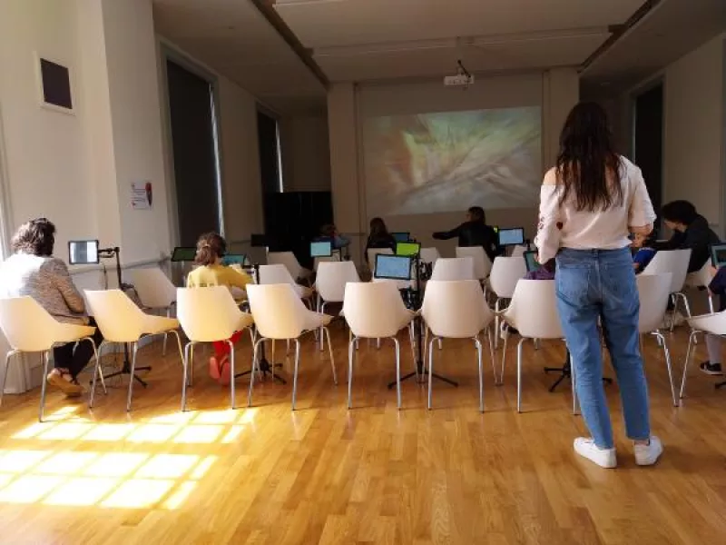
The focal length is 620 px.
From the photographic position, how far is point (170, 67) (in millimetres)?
7812

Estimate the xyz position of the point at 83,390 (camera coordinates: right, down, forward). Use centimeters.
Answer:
(-214, 90, 471)

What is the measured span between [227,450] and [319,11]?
518cm

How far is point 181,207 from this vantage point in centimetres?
795

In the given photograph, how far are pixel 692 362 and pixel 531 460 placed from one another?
2399 millimetres

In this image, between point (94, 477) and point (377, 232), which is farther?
point (377, 232)

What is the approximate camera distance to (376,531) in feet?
8.14

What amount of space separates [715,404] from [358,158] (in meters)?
8.14

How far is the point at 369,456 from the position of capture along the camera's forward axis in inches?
128

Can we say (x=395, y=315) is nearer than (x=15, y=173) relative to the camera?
Yes

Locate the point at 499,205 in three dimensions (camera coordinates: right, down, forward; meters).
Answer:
(2.45, -1.19, 11.04)

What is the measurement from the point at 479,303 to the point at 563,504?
1.52 meters

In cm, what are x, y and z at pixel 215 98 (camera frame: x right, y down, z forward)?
(-223, -262, 930)

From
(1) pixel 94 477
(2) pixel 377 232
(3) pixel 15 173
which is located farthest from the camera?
(2) pixel 377 232

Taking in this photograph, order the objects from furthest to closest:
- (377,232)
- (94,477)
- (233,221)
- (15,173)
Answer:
(233,221), (377,232), (15,173), (94,477)

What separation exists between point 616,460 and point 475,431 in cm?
79

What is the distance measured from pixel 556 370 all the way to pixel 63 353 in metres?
3.62

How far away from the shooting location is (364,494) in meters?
2.81

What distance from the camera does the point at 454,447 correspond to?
333 centimetres

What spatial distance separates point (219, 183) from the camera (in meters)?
9.42

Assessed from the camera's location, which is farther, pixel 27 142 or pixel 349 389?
pixel 27 142

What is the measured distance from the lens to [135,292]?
235 inches

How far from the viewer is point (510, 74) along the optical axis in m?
10.8
